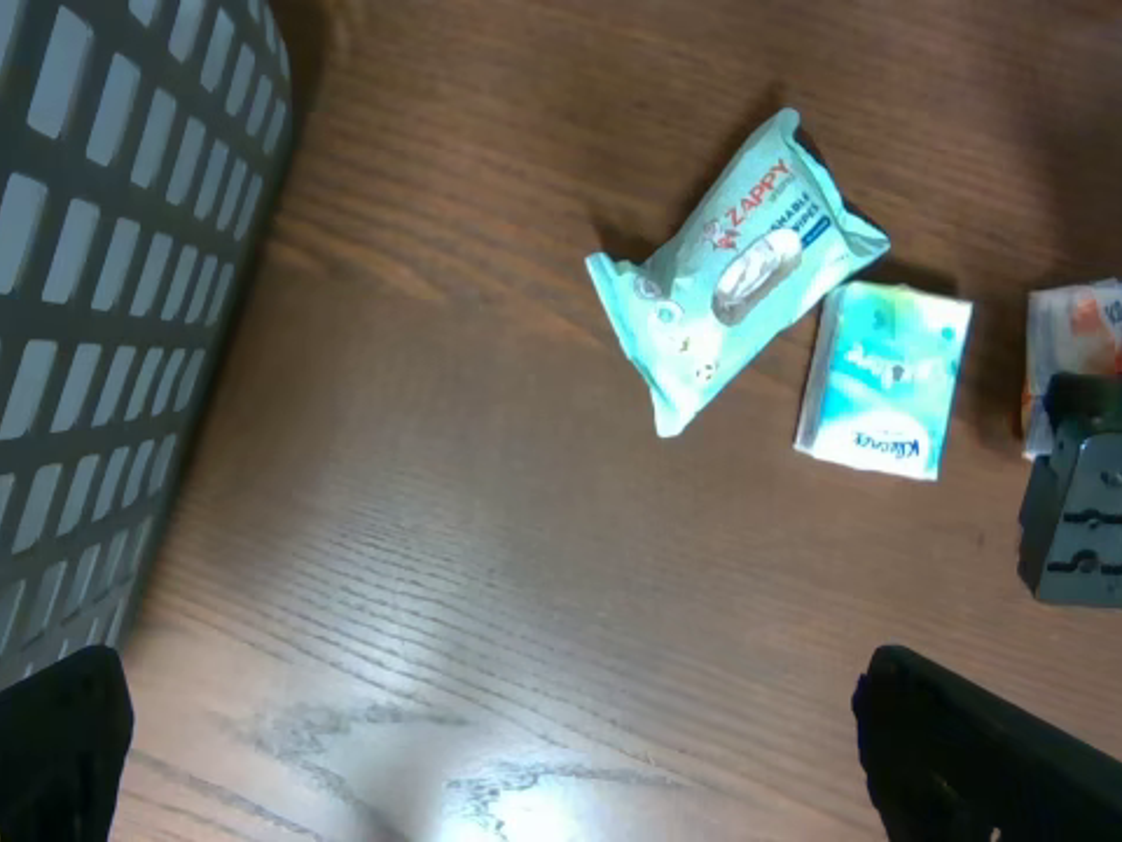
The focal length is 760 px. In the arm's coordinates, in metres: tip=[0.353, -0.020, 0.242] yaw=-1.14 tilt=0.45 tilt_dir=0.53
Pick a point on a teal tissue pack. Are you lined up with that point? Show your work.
Teal tissue pack: pixel (891, 330)
Going straight down, the gripper lands at: (510, 493)
Error right in the image: about 0.153 m
Error up in the image: about 0.072 m
Image right, in the arm's axes = (cos(yaw), sin(yaw)) = (cos(-1.14), sin(-1.14)) = (0.418, -0.909)
Image up, in the arm's axes = (-sin(yaw), cos(yaw)) = (0.909, 0.418)
Move = error right * image right + error up * image up = 0.153 * (0.418, -0.909) + 0.072 * (0.909, 0.418) = (0.129, -0.109) m
New position = tip + move = (0.353, -0.020) + (0.129, -0.109) = (0.482, -0.129) m
Distance to move = sqrt(0.129^2 + (-0.109)^2) = 0.169 m
Lined up (within 0.02 m)? 0.169 >= 0.02, so no
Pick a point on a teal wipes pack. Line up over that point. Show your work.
Teal wipes pack: pixel (772, 244)
Going straight down, the gripper lands at: (510, 493)
Error right in the image: about 0.102 m
Error up in the image: about 0.104 m
Image right, in the arm's axes = (cos(yaw), sin(yaw)) = (cos(-1.14), sin(-1.14)) = (0.418, -0.909)
Image up, in the arm's axes = (-sin(yaw), cos(yaw)) = (0.909, 0.418)
Move = error right * image right + error up * image up = 0.102 * (0.418, -0.909) + 0.104 * (0.909, 0.418) = (0.137, -0.049) m
New position = tip + move = (0.353, -0.020) + (0.137, -0.049) = (0.490, -0.069) m
Distance to move = sqrt(0.137^2 + (-0.049)^2) = 0.145 m
Already lined up (within 0.02 m)? 0.145 >= 0.02, so no
